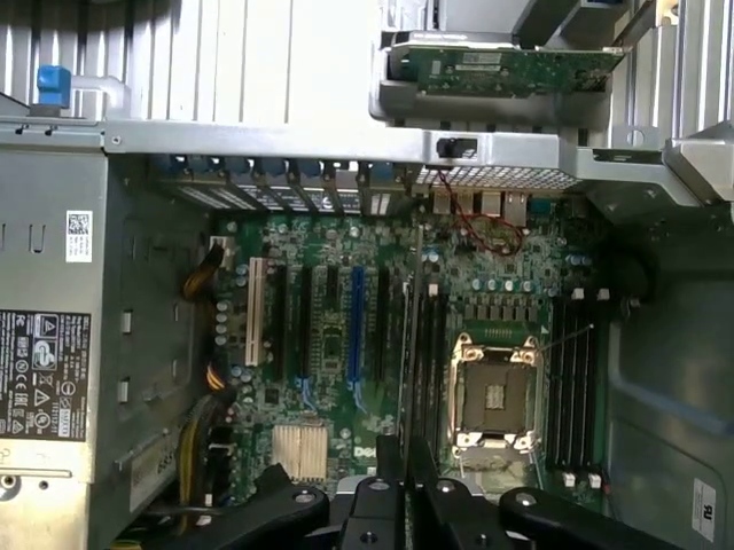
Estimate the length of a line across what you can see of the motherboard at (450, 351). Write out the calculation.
Real size ≈ 31.0 cm
Edge pixels: (217, 350), (594, 352)
Size in pixels = sqrt((594 - 217)^2 + (352 - 350)^2) = 377 px
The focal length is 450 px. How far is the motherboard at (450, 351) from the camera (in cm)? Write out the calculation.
Distance from the camera = focal length * real size / size in pixels = 450 * 31.0 / 377 = 37.0 cm
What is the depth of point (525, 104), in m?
0.383
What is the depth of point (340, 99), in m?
0.393
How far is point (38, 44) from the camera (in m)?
0.390
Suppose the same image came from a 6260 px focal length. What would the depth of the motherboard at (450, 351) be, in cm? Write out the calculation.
Distance from the camera = focal length * real size / size in pixels = 6260 * 31.0 / 377 = 514.7 cm
